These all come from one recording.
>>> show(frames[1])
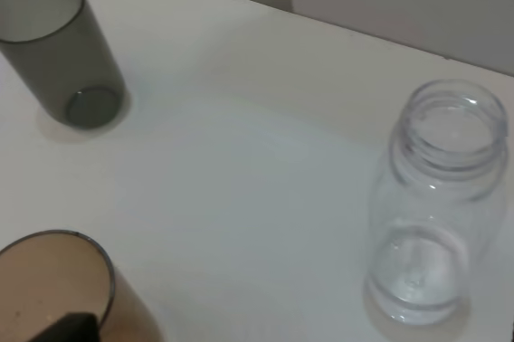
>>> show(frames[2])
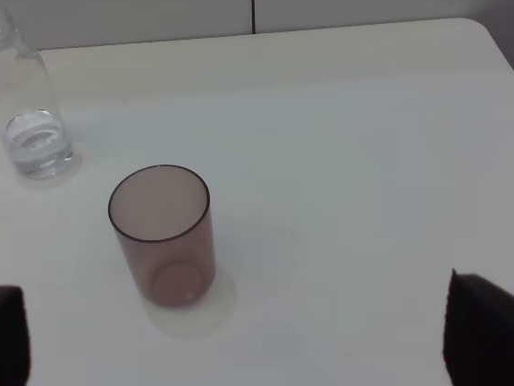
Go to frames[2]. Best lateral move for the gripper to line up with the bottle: left.
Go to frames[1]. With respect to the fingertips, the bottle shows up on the right side of the frame.
